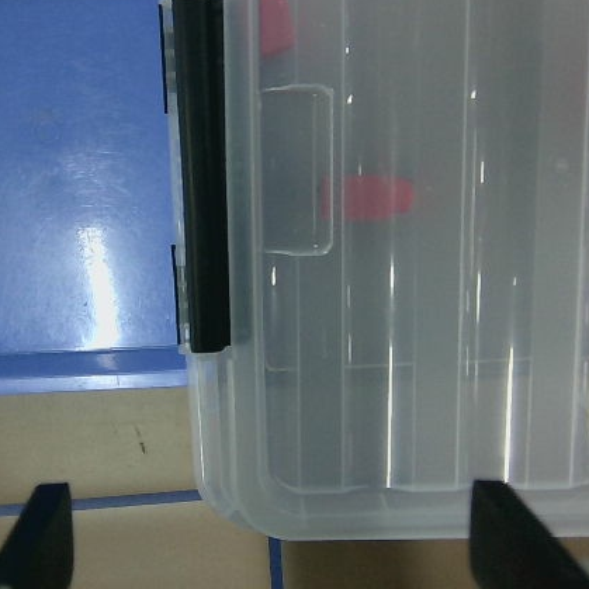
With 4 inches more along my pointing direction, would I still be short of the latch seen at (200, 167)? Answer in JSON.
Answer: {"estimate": true}
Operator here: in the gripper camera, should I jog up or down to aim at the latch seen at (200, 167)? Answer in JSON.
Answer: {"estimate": "up"}
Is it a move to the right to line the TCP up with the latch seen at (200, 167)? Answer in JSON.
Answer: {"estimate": false}
